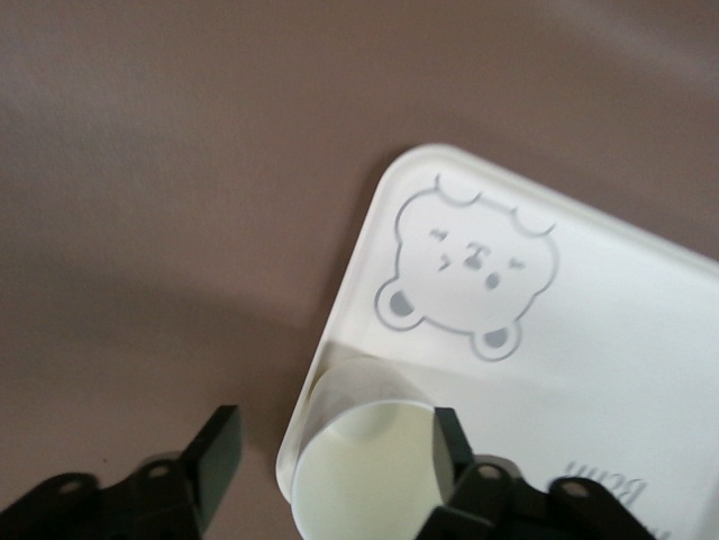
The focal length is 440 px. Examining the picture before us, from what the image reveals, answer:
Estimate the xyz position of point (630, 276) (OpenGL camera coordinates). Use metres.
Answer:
(0.162, -0.001, -0.262)

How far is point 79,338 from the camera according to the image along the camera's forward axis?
228 millimetres

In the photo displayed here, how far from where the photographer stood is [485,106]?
24.0 cm

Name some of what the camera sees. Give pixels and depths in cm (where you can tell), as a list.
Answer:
- cup (364,473)
- tray (629,338): 26.8 cm

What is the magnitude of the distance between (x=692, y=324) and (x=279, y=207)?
26.6 cm

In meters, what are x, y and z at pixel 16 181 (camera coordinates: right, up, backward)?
(-0.172, 0.046, -0.214)

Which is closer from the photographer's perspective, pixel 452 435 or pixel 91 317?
pixel 452 435

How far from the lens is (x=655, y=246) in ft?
0.856

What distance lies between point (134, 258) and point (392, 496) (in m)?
0.176

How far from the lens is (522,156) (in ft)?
0.808

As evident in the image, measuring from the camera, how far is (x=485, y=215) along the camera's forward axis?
0.799 ft

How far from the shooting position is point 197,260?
0.758 feet

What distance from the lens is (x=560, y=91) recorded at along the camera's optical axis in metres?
0.244

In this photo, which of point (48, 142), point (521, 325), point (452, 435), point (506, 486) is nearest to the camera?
point (506, 486)

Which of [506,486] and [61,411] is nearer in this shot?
[506,486]

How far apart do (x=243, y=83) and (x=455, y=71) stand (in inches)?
4.45

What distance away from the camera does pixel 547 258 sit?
9.94 inches

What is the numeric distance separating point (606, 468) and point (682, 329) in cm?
10.2
